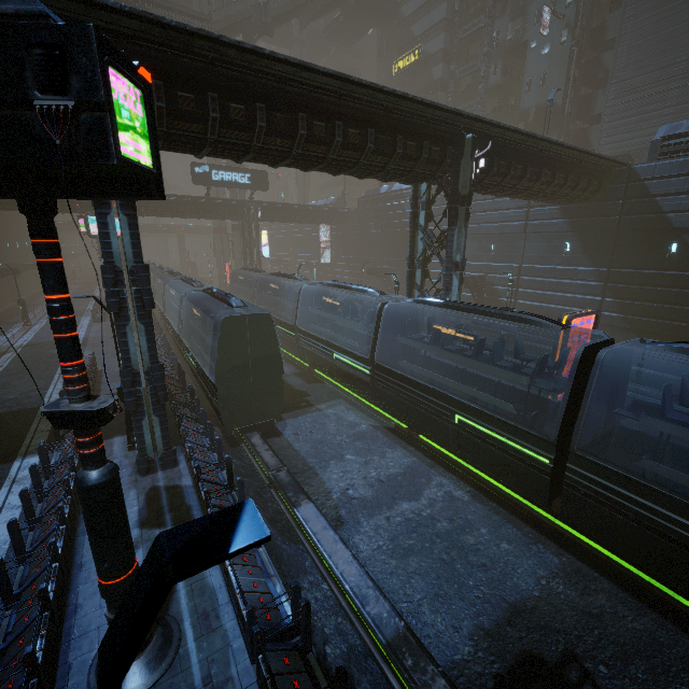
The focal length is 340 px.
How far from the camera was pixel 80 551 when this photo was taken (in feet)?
27.7

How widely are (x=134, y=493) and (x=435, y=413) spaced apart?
10.3 meters

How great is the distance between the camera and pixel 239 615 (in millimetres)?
6734

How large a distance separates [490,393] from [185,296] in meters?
16.6

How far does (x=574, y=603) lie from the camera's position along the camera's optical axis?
8.37 m

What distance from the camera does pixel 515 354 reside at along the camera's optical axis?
1168 cm

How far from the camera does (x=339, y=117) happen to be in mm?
11500

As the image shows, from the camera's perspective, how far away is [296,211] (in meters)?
42.2

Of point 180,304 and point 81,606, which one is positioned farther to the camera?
point 180,304

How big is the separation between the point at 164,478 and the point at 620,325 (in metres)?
26.6

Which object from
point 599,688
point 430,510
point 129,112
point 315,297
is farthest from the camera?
point 315,297

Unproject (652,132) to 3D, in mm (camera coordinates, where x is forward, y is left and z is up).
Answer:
(27781, -24873, 17059)

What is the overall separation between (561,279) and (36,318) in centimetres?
4843

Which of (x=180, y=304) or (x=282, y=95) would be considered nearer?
(x=282, y=95)

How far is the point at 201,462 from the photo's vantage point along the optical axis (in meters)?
11.0

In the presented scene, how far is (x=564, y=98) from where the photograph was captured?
112 ft

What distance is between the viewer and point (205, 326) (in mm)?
16547

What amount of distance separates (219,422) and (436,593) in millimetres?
11733

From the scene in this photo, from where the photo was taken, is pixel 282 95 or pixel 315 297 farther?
pixel 315 297

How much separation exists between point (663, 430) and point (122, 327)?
45.0 ft

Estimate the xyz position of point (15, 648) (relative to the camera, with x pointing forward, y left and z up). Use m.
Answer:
(6.00, 5.73, -5.30)

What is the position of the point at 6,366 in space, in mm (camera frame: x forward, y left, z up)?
(21234, 20803, -1360)

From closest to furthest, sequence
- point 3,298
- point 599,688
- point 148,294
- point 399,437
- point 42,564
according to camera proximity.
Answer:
point 599,688 → point 42,564 → point 148,294 → point 399,437 → point 3,298
